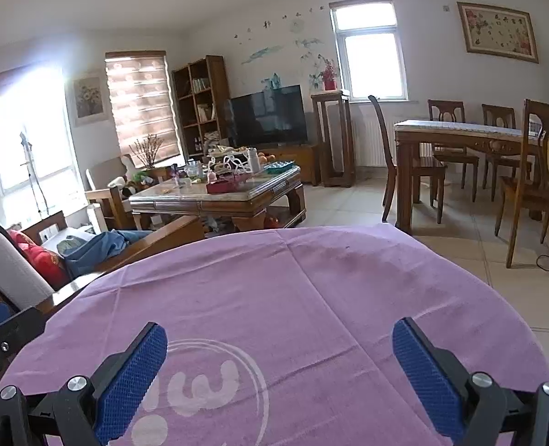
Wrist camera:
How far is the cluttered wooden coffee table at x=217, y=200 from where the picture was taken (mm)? 1853 mm
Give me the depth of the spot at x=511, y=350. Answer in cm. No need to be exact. 16 cm
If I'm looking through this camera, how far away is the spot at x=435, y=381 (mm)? 68 mm
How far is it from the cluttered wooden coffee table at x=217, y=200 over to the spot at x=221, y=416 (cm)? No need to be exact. 173 cm
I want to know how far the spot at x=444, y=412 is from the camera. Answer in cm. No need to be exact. 6 cm
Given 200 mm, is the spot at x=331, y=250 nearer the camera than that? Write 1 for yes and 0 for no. 0
